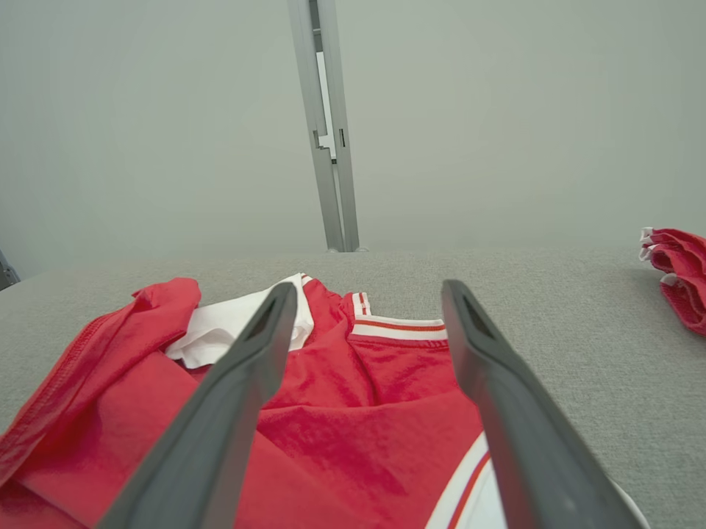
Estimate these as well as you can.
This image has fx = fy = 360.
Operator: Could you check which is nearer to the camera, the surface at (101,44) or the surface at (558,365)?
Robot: The surface at (558,365).
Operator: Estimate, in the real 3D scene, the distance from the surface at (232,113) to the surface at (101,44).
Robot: 30.2 cm.
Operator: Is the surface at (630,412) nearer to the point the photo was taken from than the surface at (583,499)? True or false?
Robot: False.
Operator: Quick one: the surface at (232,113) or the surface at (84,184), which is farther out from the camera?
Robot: The surface at (84,184).
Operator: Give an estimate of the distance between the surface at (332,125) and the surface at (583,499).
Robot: 75.1 cm.
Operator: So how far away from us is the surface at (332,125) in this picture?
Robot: 73.0 cm.
